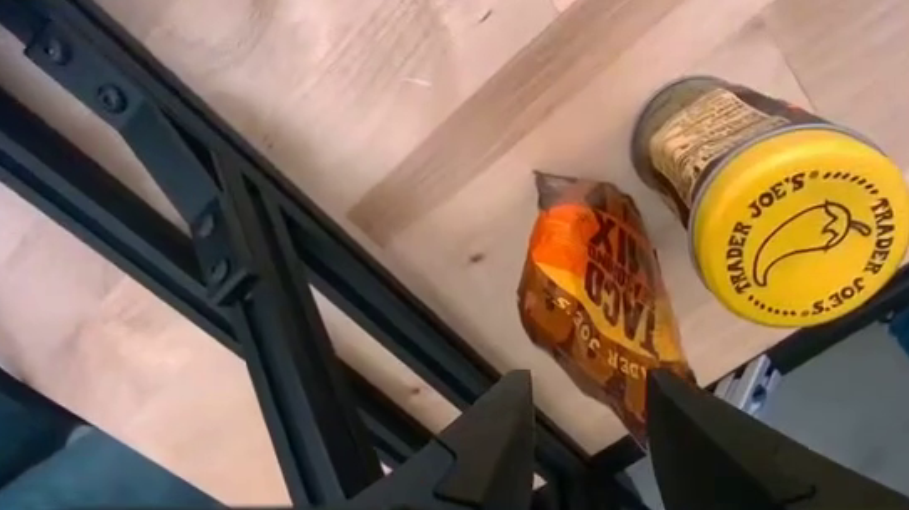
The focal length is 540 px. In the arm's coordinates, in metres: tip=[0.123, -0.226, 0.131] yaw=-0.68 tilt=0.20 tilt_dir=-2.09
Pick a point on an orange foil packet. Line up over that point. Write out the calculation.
Orange foil packet: pixel (596, 310)
Going straight down, the gripper lands at: (563, 282)
Offset right in the picture ≈ 0.010 m
Offset up in the picture ≈ -0.010 m
Picture right, in the arm's axes = (cos(yaw), sin(yaw)) = (cos(-0.68), sin(-0.68)) = (0.778, -0.629)
Picture up, in the arm's axes = (-sin(yaw), cos(yaw)) = (0.629, 0.778)
Move = offset right × picture right + offset up × picture up = 0.010 × (0.778, -0.629) + (-0.010) × (0.629, 0.778) = (0.001, -0.014) m
Target = tip + move = (0.123, -0.226) + (0.001, -0.014) = (0.124, -0.240) m
Length of the move = √(0.001² + (-0.014)²) = 0.014 m
Already lined up (within 0.02 m)? 0.014 < 0.02, so yes
